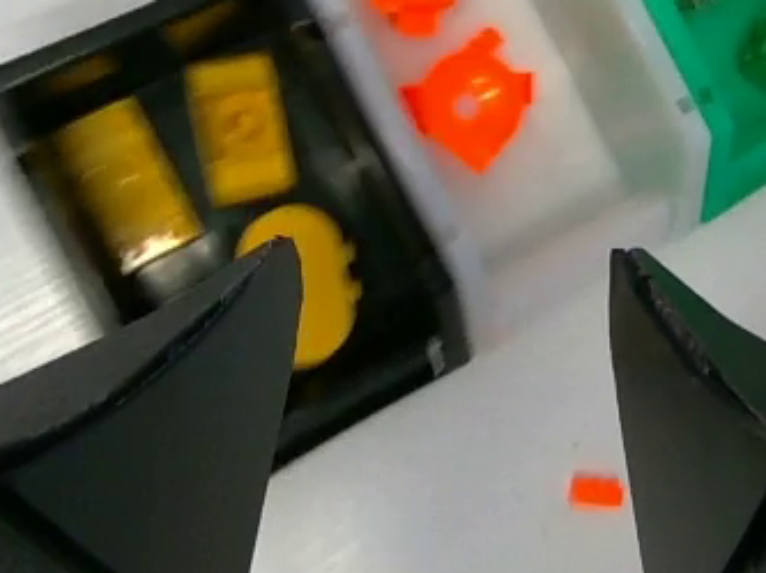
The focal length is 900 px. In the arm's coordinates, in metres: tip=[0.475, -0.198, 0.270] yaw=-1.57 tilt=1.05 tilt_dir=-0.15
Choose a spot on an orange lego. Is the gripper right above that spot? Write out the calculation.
Orange lego: at (472, 102)
Spot straight below the gripper: (334, 277)
Error right in the image: about 0.059 m
Error up in the image: about 0.080 m
Image right, in the arm's axes = (cos(yaw), sin(yaw)) = (cos(-1.57), sin(-1.57)) = (0.001, -1.000)
Image up, in the arm's axes = (-sin(yaw), cos(yaw)) = (1.000, 0.001)
Move = error right * image right + error up * image up = 0.059 * (0.001, -1.000) + 0.080 * (1.000, 0.001) = (0.080, -0.059) m
New position = tip + move = (0.475, -0.198) + (0.080, -0.059) = (0.555, -0.257) m
Distance to move = sqrt(0.080^2 + (-0.059)^2) = 0.099 m
Lined up (within 0.02 m)? 0.099 >= 0.02, so no
